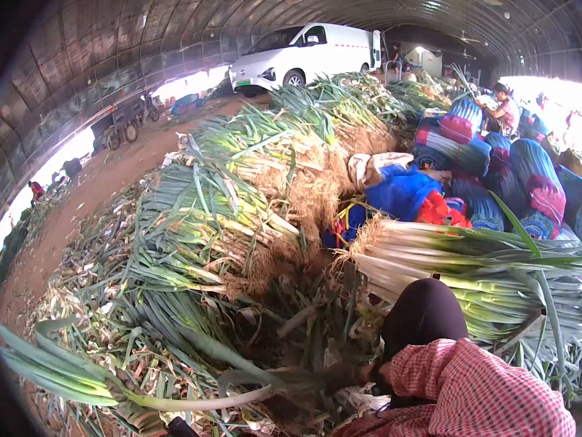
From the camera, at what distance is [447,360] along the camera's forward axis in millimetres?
241

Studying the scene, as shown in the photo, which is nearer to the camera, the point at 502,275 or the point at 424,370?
the point at 424,370

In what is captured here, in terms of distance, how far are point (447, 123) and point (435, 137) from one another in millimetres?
174

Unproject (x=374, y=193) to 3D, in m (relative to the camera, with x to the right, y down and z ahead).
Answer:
(0.435, -0.135, 1.111)

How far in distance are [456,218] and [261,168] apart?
0.967m

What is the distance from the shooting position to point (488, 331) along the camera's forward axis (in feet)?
1.300

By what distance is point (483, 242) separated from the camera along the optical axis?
0.484 m

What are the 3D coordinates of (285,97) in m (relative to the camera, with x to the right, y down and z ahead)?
(-0.064, -0.887, 1.466)

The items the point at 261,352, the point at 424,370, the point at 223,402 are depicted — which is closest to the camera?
the point at 424,370

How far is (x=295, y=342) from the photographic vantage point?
2.393 feet

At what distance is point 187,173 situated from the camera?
1038mm

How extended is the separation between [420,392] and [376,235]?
550mm

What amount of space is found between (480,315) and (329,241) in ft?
2.752

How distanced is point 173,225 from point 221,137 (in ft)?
1.675

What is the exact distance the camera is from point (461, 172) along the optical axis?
121.0 cm

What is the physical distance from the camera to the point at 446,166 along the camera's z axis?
1.264 m

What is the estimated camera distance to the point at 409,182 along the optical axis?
39.03 inches

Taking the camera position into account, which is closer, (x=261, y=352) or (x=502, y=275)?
(x=502, y=275)

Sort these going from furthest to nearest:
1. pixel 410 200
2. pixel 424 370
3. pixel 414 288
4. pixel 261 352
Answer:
pixel 410 200
pixel 261 352
pixel 414 288
pixel 424 370

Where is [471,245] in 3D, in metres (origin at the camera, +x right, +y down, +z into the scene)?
(0.547, 0.079, 0.514)

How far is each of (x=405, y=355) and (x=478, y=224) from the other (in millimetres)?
858

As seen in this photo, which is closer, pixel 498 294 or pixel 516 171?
pixel 498 294

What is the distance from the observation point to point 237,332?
0.787 meters
